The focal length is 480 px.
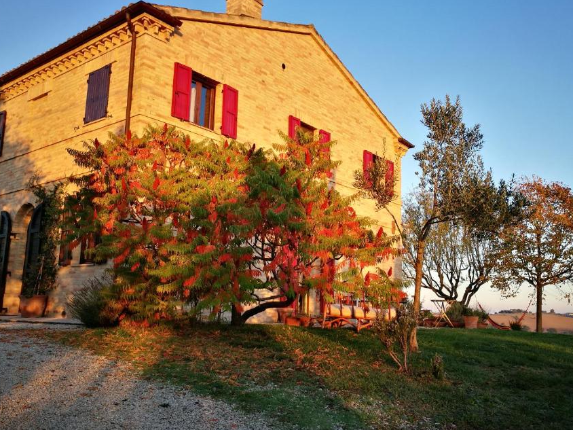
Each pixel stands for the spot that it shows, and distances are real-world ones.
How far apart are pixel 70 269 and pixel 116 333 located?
506 cm

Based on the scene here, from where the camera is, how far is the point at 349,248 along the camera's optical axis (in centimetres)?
808

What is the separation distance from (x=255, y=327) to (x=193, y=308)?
2167mm

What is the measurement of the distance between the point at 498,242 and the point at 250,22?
599 inches

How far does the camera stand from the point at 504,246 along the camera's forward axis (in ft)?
70.8

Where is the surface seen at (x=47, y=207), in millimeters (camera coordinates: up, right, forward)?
(200, -6525, 13411)

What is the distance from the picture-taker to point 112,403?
4827 millimetres

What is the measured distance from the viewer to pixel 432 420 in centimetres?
493

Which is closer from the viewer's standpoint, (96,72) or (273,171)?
(273,171)

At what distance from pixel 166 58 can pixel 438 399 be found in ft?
34.4

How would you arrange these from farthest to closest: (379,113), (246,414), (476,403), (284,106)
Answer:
1. (379,113)
2. (284,106)
3. (476,403)
4. (246,414)

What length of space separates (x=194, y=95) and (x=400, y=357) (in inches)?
362

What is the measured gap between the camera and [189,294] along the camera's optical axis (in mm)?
8599

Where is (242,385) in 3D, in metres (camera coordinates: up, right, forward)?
(-2.03, -0.52, 5.70)

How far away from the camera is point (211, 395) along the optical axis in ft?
17.3

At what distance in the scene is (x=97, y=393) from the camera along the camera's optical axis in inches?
202

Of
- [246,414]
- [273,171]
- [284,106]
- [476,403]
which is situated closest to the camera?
[246,414]

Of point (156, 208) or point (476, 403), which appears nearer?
point (476, 403)

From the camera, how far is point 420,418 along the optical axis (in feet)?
16.2

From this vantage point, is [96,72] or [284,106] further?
[284,106]

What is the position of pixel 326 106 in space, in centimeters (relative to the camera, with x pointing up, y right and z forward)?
(392, 145, 1738)

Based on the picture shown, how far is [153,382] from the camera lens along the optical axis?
5667 millimetres

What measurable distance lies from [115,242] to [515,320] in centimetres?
1643
